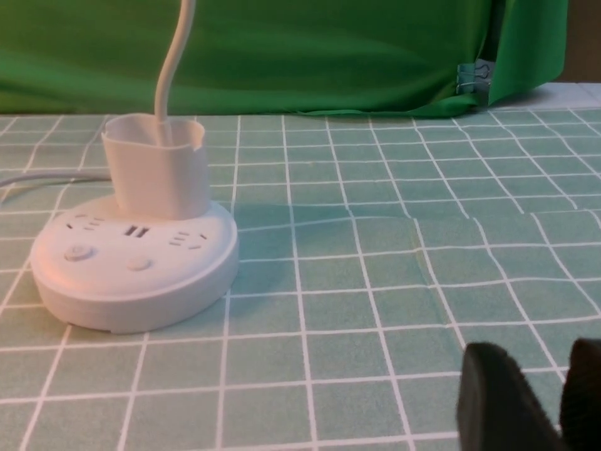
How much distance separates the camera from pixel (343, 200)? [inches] 19.0in.
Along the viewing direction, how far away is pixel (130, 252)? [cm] 36.9cm.
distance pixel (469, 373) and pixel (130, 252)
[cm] 30.4cm.
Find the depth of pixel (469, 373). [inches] 3.9in.
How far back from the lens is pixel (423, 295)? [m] 0.379m.
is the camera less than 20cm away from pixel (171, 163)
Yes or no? No.
